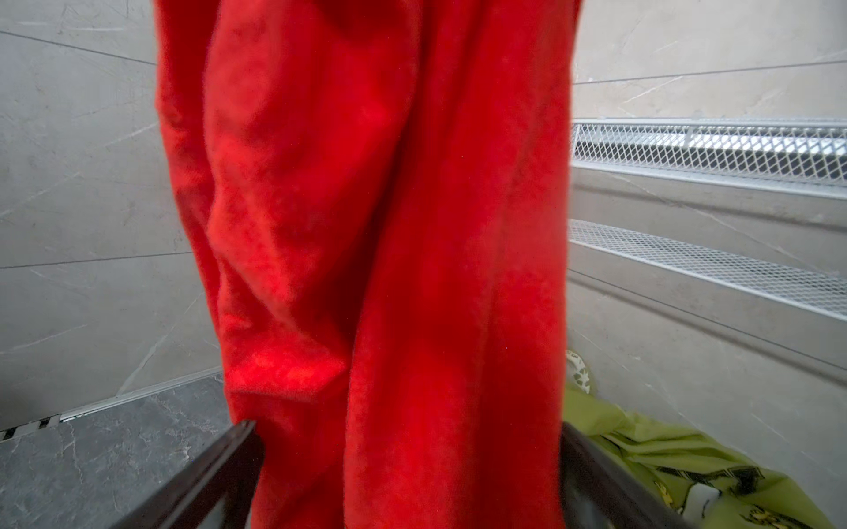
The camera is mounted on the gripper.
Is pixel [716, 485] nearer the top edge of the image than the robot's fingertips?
No.
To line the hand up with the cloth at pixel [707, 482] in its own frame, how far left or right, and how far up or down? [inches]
It's 12.8in to the right and 9.8in down in the gripper's frame.
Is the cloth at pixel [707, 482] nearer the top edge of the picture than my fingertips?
No.
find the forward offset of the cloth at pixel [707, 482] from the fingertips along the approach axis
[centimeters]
11.9cm in the pointing direction.
